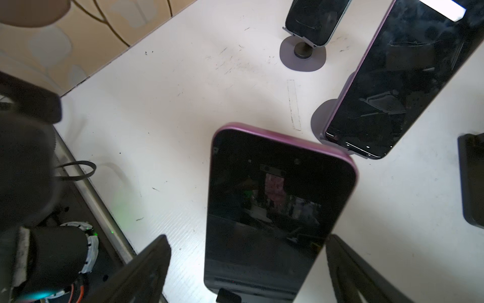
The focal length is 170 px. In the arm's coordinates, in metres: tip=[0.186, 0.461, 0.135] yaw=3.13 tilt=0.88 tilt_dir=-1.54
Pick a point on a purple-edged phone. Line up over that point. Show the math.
Purple-edged phone: at (272, 209)
Spot straight below the gripper: (247, 241)
Gap right in the image ≈ 0.015 m
Gap up in the image ≈ 0.016 m
Image right, in the arm's axes = (cos(yaw), sin(yaw)) = (cos(3.13), sin(3.13)) = (-1.000, 0.012)
Image up, in the arm's axes = (-sin(yaw), cos(yaw)) = (-0.012, -1.000)
Move = gap right * image right + gap up * image up = 0.015 * (-1.000, 0.012) + 0.016 * (-0.012, -1.000) = (-0.015, -0.016) m
New position = tip + move = (0.186, 0.461) + (-0.015, -0.016) = (0.171, 0.445) m
Distance to move = sqrt((-0.015)^2 + (-0.016)^2) = 0.022 m
Lined up already (within 0.02 m)? 0.022 >= 0.02, so no
